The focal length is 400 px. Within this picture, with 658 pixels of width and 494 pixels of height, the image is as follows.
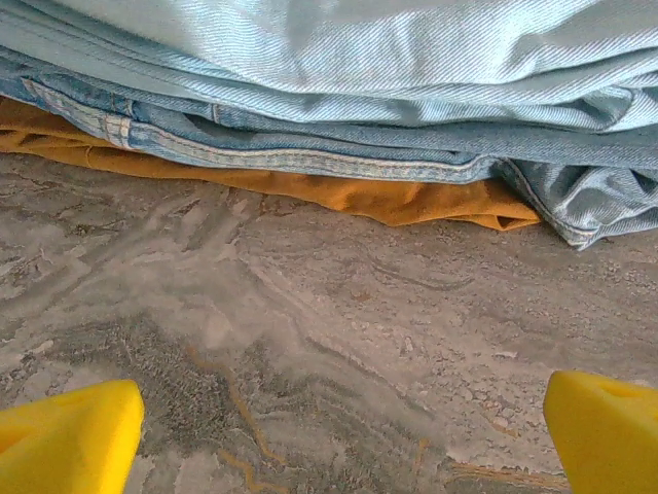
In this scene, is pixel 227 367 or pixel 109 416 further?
pixel 227 367

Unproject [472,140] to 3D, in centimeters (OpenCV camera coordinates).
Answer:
(6.2, -4.8, 18.0)

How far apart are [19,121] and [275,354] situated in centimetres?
17.7

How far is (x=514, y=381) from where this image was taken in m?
0.162

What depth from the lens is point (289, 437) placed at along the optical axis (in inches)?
5.83

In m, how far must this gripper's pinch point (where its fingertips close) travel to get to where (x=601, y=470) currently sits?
0.053

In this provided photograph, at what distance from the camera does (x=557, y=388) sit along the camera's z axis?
89mm

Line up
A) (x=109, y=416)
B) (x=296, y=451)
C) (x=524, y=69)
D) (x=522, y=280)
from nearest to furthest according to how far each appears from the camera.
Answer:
(x=109, y=416), (x=296, y=451), (x=524, y=69), (x=522, y=280)

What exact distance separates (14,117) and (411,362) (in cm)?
22.8

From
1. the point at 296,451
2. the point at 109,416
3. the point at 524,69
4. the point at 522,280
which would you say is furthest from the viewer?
the point at 522,280

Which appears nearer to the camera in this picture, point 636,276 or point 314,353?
point 314,353

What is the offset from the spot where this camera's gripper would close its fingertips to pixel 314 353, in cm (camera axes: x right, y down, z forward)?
(-1.0, 0.9, 7.6)

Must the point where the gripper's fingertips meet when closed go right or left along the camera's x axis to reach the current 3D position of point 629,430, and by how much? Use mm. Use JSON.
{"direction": "right", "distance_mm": 49}

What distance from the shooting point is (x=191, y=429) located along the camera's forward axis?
0.149 meters

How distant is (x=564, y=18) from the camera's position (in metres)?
0.165

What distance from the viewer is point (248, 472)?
0.140m

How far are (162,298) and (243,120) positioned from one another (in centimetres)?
9.0

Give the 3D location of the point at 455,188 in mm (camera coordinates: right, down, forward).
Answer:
(60, -29, 199)

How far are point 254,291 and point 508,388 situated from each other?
0.380 feet

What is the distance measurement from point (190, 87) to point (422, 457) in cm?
17.4

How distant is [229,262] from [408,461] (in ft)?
0.385

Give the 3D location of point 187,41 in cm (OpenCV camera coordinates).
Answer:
(-5.8, -8.1, 15.7)

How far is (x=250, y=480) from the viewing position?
0.139 metres

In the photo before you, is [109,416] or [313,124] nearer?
[109,416]

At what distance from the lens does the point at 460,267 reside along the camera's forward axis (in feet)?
0.649

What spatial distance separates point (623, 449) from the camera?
0.070 metres

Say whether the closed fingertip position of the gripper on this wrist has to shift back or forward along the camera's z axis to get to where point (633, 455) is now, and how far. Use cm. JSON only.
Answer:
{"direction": "back", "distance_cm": 2.6}
